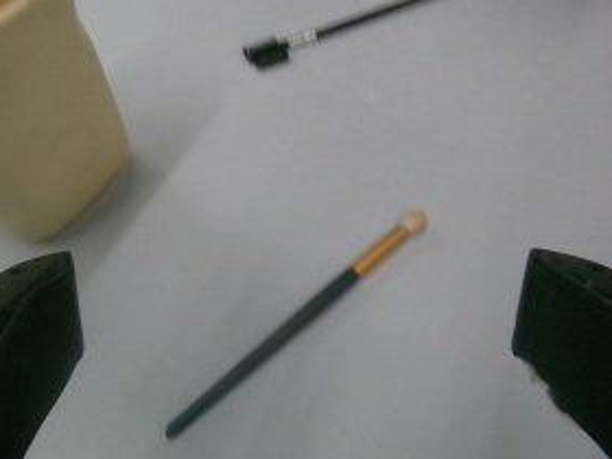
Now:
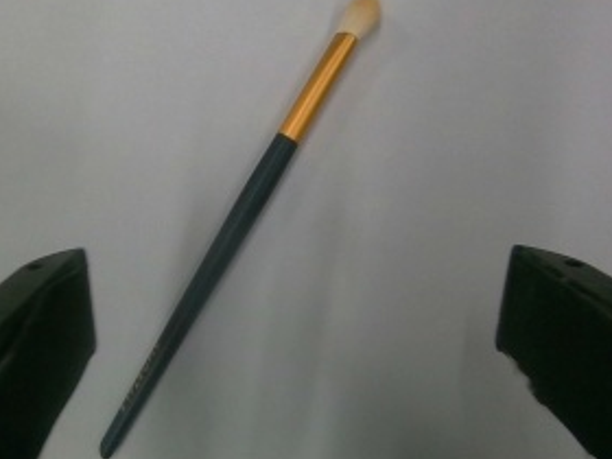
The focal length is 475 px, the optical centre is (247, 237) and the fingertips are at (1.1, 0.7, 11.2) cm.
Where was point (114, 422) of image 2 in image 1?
[183, 414]
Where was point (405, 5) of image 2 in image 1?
[445, 222]
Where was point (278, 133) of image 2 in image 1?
[349, 267]
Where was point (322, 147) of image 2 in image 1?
[376, 286]
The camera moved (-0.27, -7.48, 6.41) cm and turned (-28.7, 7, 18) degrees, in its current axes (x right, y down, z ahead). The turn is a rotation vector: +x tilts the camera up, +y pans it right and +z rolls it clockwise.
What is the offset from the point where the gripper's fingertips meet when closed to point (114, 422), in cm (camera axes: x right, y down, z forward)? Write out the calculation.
Same point in image 1: (183, 414)
Lens distortion: small
Corrected for the turn = (183, 414) rotated by (28.7, -7, -18) degrees = (148, 192)
Parallax in y = 192 - 422 = -230 px
Pixels from centre = 192 - 237 = -45 px
Depth = (focal length * move down - pixels from centre * move ahead) / parallax = (475 * (-7.48) - (-45) * 6.41) / (-230) = (-3553 - (-288.45)) / (-230) = -3264.55 / (-230) = 14.2 cm
Right of the camera = (x - centre x) * depth / focal length = (114 - 247) * 14.2 / 475 = -4.0 cm
Down from the camera = (y - centre y) * depth / focal length = (422 - 237) * 14.2 / 475 = 5.5 cm
Offset = (right, down, depth) - fingertips = (-4.0, 5.5, 14.2) - (1.1, 0.7, 11.2) = (-5.1, 4.8, 3.0) cm
Between the fingers? no
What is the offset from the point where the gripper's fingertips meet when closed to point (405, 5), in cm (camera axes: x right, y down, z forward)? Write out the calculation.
Same point in image 1: (445, 222)
Lens distortion: small
Corrected for the turn = (445, 222) rotated by (28.7, -7, -18) degrees = (353, -98)
Parallax in y = -98 - 5 = -103 px
Pixels from centre = -98 - 237 = -335 px
Depth = (focal length * move down - pixels from centre * move ahead) / parallax = (475 * (-7.48) - (-335) * 6.41) / (-103) = (-3553 - (-2147.35)) / (-103) = -1405.65 / (-103) = 13.6 cm
Right of the camera = (x - centre x) * depth / focal length = (405 - 247) * 13.6 / 475 = 4.5 cm
Down from the camera = (y - centre y) * depth / focal length = (5 - 237) * 13.6 / 475 = -6.6 cm
Offset = (right, down, depth) - fingertips = (4.5, -6.6, 13.6) - (1.1, 0.7, 11.2) = (3.4, -7.3, 2.4) cm
Between the fingers? no
